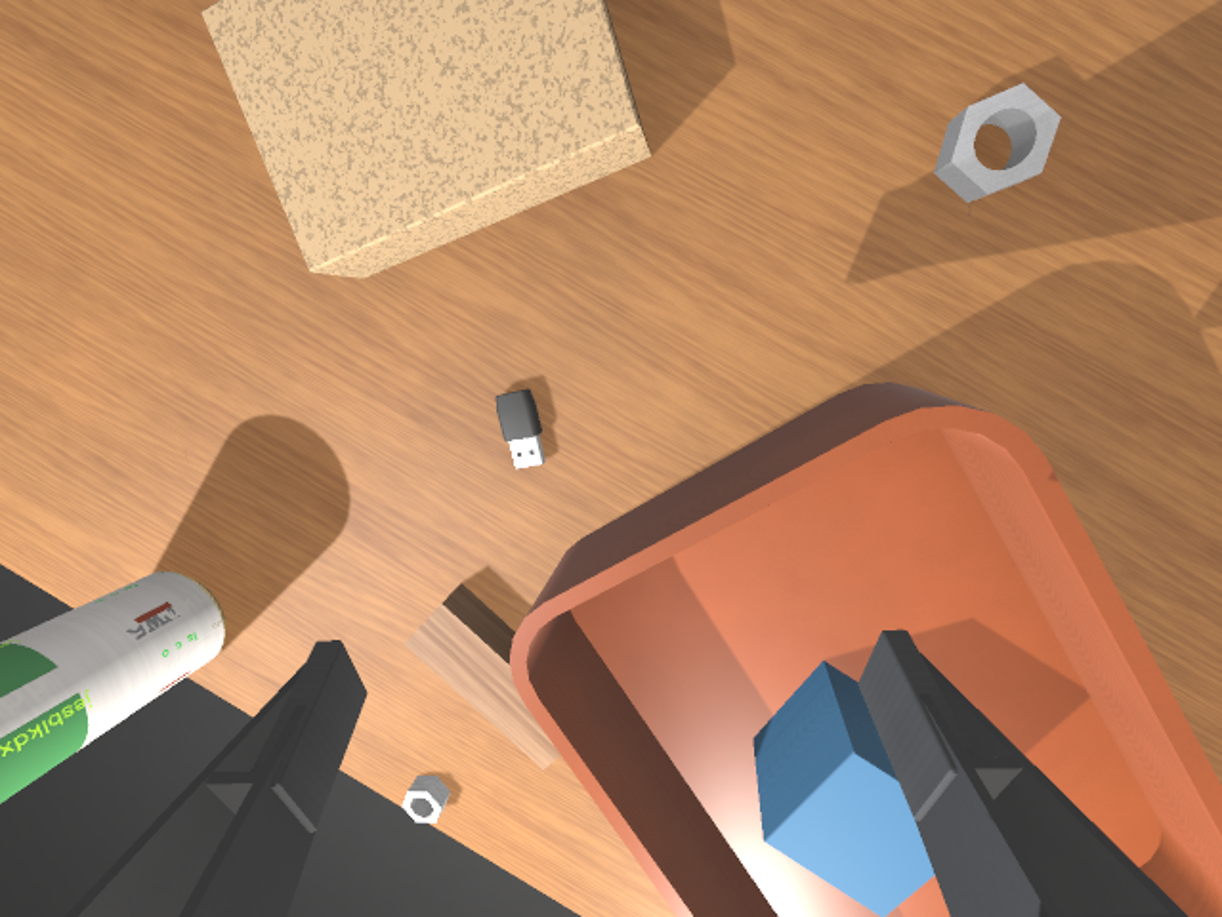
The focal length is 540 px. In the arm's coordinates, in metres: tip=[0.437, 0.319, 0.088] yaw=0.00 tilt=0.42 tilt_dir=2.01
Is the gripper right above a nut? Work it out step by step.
Nut: at (1024, 136)
Spot straight below the gripper: (661, 488)
Error right in the picture ~ 0.110 m
Error up in the picture ~ 0.119 m
Picture right, in the arm's axes = (cos(yaw), sin(yaw)) = (cos(0.00), sin(0.00)) = (1.000, 0.000)
Picture up, in the arm's axes = (-sin(yaw), cos(yaw)) = (0.000, 1.000)
Move = error right * picture right + error up * picture up = 0.110 * (1.000, 0.000) + 0.119 * (0.000, 1.000) = (0.110, 0.119) m
Target = tip + move = (0.437, 0.319) + (0.110, 0.119) = (0.547, 0.438) m
Length of the move = sqrt(0.110**2 + 0.119**2) = 0.162 m
Lined up (within 0.02 m)? 0.162 >= 0.02, so no
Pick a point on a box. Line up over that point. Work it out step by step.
Box: at (424, 115)
Spot straight below the gripper: (661, 488)
Error right in the picture ~ -0.073 m
Error up in the picture ~ 0.130 m
Picture right, in the arm's axes = (cos(yaw), sin(yaw)) = (cos(0.00), sin(0.00)) = (1.000, 0.000)
Picture up, in the arm's axes = (-sin(yaw), cos(yaw)) = (0.000, 1.000)
Move = error right * picture right + error up * picture up = -0.073 * (1.000, 0.000) + 0.130 * (0.000, 1.000) = (-0.073, 0.130) m
Target = tip + move = (0.437, 0.319) + (-0.073, 0.130) = (0.364, 0.449) m
Length of the move = sqrt((-0.073)**2 + 0.130**2) = 0.149 m
Lined up before the move (within 0.02 m)? 0.149 >= 0.02, so no
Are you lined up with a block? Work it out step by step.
Block: at (480, 667)
Spot straight below the gripper: (661, 488)
Error right in the picture ~ -0.076 m
Error up in the picture ~ -0.079 m
Picture right, in the arm's axes = (cos(yaw), sin(yaw)) = (cos(0.00), sin(0.00)) = (1.000, 0.000)
Picture up, in the arm's axes = (-sin(yaw), cos(yaw)) = (0.000, 1.000)
Move = error right * picture right + error up * picture up = -0.076 * (1.000, 0.000) + (-0.079) * (0.000, 1.000) = (-0.076, -0.079) m
Target = tip + move = (0.437, 0.319) + (-0.076, -0.079) = (0.361, 0.240) m
Length of the move = sqrt((-0.076)**2 + (-0.079)**2) = 0.110 m
Lined up (within 0.02 m)? 0.110 >= 0.02, so no
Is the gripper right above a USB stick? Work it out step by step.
USB stick: at (522, 426)
Spot straight below the gripper: (661, 488)
Error right in the picture ~ -0.055 m
Error up in the picture ~ 0.026 m
Picture right, in the arm's axes = (cos(yaw), sin(yaw)) = (cos(0.00), sin(0.00)) = (1.000, 0.000)
Picture up, in the arm's axes = (-sin(yaw), cos(yaw)) = (0.000, 1.000)
Move = error right * picture right + error up * picture up = -0.055 * (1.000, 0.000) + 0.026 * (0.000, 1.000) = (-0.055, 0.026) m
Target = tip + move = (0.437, 0.319) + (-0.055, 0.026) = (0.382, 0.345) m
Length of the move = sqrt((-0.055)**2 + 0.026**2) = 0.061 m
Lined up (within 0.02 m)? 0.061 >= 0.02, so no
